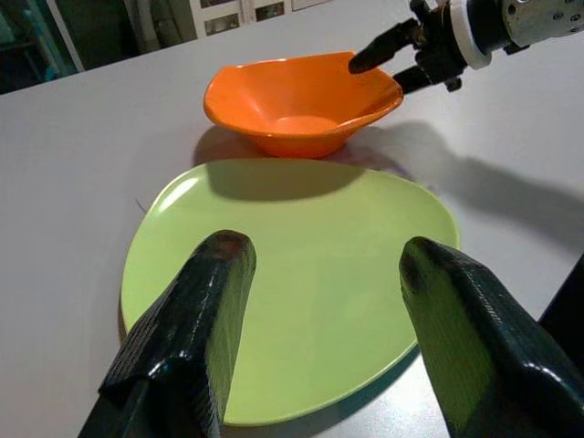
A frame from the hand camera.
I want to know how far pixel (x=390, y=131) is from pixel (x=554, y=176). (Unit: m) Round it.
About 0.15 m.

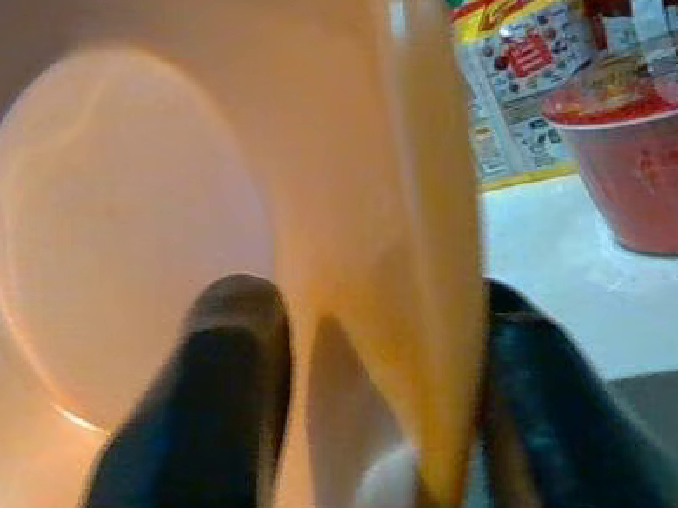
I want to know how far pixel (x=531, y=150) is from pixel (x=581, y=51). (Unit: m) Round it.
About 0.08 m.

